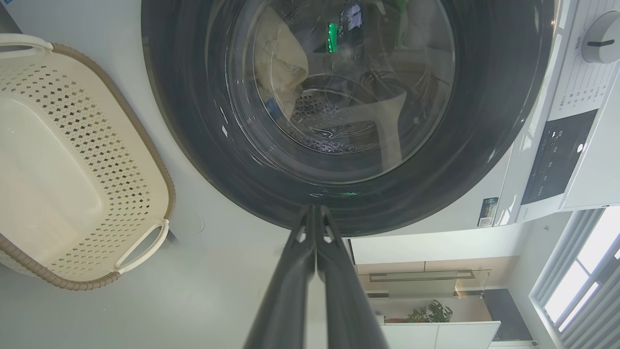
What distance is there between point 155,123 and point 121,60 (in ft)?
0.323

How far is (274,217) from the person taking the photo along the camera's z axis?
1.286 feet

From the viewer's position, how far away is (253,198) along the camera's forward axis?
394 millimetres

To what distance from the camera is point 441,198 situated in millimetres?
352

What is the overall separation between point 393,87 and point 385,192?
0.166 m

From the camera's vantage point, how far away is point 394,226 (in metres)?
0.365

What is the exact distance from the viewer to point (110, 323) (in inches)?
18.68

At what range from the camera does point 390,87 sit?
0.368 meters

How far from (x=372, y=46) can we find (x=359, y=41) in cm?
2.1

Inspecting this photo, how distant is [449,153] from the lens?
342mm

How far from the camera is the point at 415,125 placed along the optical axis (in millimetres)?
372

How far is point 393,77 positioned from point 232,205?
0.363m

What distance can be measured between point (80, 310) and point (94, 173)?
0.854 feet

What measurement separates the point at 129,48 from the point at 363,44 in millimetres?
339

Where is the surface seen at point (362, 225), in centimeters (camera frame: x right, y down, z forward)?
(8.0, 6.1, 37.4)

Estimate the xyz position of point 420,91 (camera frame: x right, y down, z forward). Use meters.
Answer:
(0.165, -0.142, 0.352)

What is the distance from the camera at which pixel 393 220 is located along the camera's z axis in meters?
0.365

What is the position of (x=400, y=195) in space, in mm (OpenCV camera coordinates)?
(143, 14, 377)
